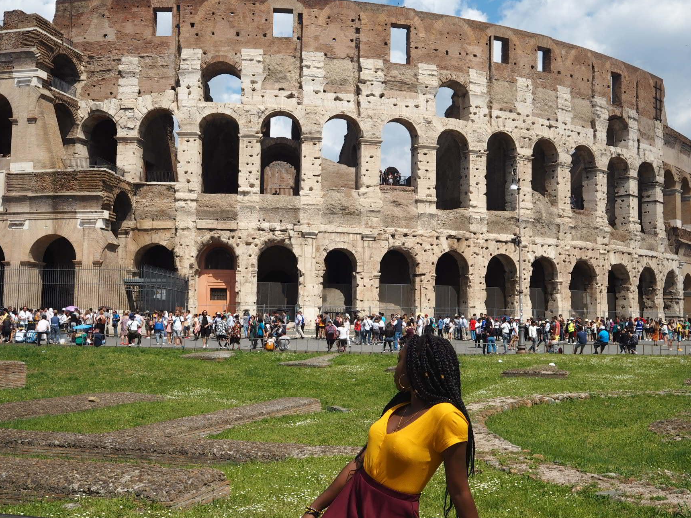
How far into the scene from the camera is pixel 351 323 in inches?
1133

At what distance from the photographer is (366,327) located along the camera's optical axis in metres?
25.5

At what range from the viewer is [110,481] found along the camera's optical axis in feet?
19.0

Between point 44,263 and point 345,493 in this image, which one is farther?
point 44,263

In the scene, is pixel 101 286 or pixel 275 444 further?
pixel 101 286

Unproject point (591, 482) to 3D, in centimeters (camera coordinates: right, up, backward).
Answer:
(223, -202, -666)

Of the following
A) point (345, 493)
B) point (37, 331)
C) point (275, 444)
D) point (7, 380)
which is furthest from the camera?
point (37, 331)

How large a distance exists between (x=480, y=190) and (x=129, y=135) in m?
14.6

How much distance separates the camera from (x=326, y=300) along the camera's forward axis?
30.6m

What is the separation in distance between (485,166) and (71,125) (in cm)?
1732

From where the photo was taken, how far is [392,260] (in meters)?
33.3

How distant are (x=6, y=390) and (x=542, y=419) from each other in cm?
949

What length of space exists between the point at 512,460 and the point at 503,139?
88.1ft

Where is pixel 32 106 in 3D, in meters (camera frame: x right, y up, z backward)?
(-11.59, 5.67, -27.45)

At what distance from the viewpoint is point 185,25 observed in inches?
1158

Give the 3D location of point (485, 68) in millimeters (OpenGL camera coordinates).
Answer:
(6057, 8288, -31635)

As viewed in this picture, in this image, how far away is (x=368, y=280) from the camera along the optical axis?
29466 millimetres

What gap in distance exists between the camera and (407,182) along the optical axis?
38.5m

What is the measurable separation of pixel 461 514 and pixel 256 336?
63.0ft

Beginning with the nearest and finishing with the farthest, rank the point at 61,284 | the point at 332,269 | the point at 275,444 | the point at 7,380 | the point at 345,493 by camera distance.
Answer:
the point at 345,493, the point at 275,444, the point at 7,380, the point at 61,284, the point at 332,269

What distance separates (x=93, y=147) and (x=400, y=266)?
14.3 m

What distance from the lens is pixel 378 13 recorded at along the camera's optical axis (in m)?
30.1

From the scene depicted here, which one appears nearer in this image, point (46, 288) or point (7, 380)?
point (7, 380)
